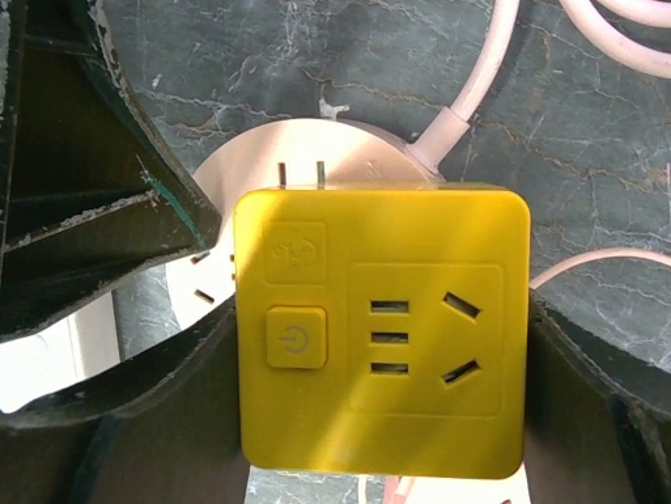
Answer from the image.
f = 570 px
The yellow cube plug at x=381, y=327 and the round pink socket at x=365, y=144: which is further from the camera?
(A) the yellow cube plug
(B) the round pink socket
(B) the round pink socket
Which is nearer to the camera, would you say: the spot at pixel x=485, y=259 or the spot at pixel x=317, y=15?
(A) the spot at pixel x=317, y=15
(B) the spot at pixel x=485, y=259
(B) the spot at pixel x=485, y=259
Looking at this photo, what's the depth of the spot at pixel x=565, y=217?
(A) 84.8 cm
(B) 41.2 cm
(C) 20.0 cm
(C) 20.0 cm
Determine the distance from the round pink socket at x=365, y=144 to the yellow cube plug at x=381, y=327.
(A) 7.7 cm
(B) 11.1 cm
(A) 7.7 cm
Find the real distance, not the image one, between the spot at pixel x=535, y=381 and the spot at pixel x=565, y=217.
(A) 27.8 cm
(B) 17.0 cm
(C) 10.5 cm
(C) 10.5 cm
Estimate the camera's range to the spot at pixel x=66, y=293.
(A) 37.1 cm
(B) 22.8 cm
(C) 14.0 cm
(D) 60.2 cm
(C) 14.0 cm
